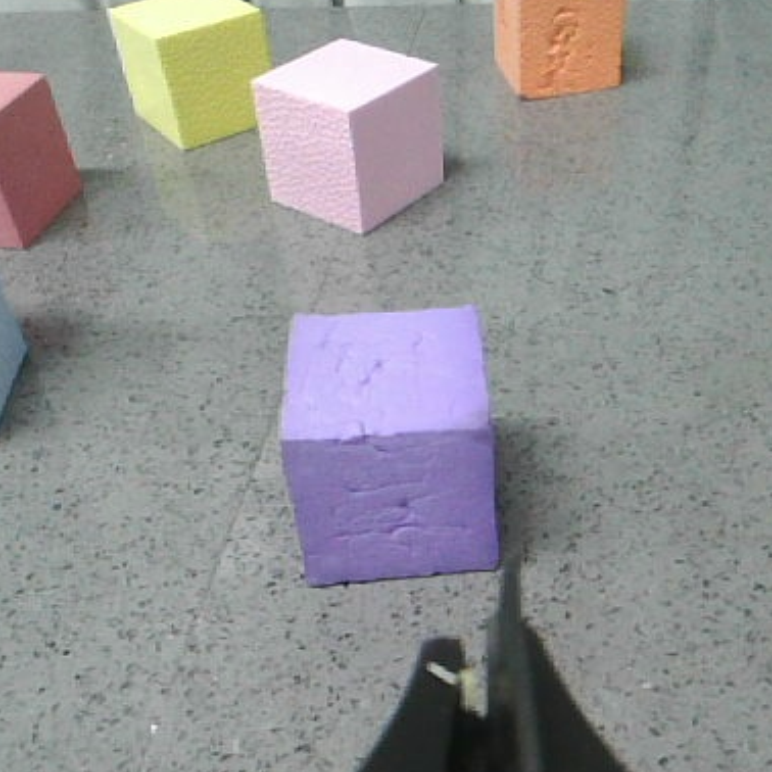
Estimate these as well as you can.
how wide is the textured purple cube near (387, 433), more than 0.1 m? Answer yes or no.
no

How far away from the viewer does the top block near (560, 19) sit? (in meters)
0.54

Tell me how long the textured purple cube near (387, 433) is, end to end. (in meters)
0.08

